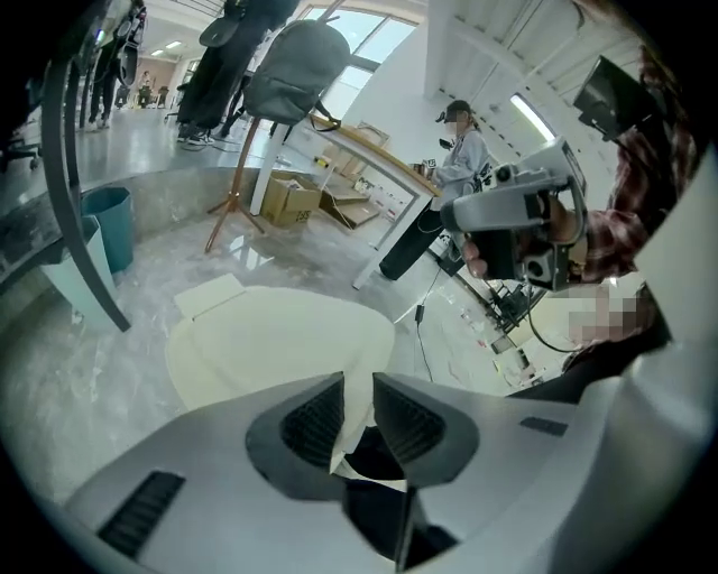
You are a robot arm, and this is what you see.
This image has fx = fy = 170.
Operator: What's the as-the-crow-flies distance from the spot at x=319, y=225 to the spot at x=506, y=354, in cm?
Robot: 327.6
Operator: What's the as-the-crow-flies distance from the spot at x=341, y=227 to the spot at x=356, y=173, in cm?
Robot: 209.7
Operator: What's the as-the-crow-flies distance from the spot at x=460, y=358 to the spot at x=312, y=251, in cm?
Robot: 150.3
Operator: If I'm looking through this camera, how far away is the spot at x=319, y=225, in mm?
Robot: 1501
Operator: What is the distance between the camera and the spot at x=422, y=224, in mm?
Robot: 1136
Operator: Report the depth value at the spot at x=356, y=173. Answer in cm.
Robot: 303.3
